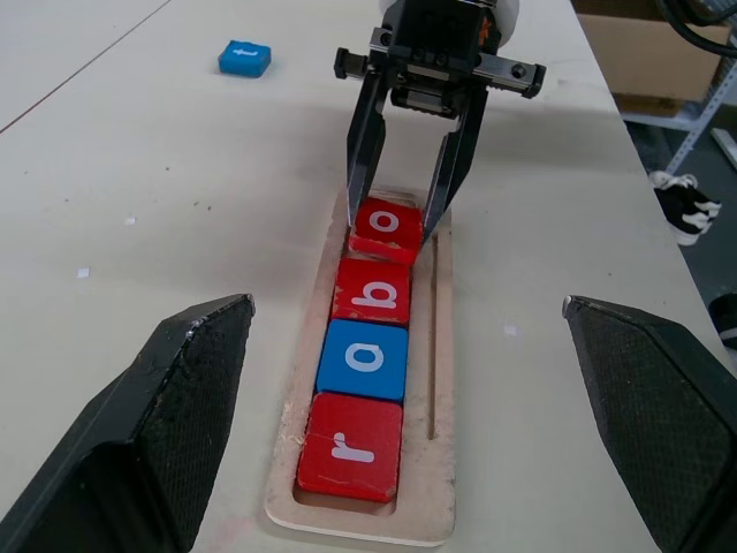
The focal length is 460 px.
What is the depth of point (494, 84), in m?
0.200
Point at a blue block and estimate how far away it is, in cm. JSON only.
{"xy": [364, 356], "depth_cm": 17.0}
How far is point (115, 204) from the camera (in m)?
0.217
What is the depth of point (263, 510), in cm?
13.7
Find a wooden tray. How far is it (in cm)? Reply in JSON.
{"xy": [420, 517], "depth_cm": 13.9}
